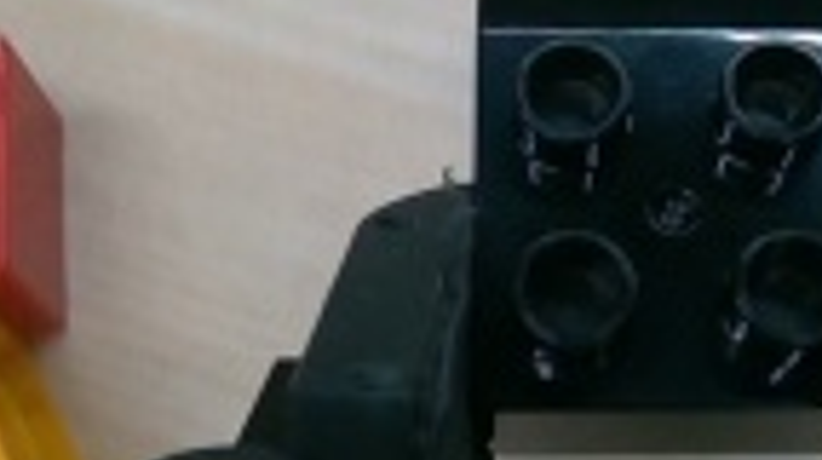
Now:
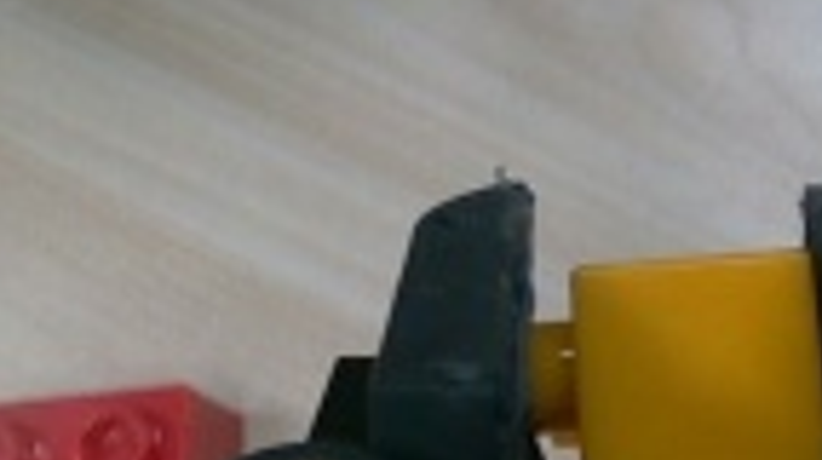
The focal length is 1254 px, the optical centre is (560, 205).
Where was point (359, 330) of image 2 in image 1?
[184, 35]
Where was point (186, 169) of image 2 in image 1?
out of view
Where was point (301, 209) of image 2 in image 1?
out of view
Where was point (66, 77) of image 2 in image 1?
out of view
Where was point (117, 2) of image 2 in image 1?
out of view
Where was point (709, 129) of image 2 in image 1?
out of view
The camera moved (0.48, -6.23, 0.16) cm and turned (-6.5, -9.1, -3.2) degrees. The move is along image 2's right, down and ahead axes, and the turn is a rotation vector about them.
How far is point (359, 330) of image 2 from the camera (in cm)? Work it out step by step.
In image 1: (184, 35)
Lens distortion: small
With the camera's turn undone = (184, 35) rotated by (6.5, 9.1, 3.2) degrees = (401, -120)
Parallax in y = -120 - 330 = -450 px
Pixels from centre = -120 - 205 = -325 px
Depth = (focal length · move down - pixels from centre · move ahead) / parallax = (1254 · (-6.23) - (-325) · 0.16) / (-450) = (-7812.42 - (-52)) / (-450) = -7760.42 / (-450) = 17.2 cm
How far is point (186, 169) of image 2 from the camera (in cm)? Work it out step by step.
In image 1: out of view, so can't triangulate
Depth by eye ≈ 18.3 cm
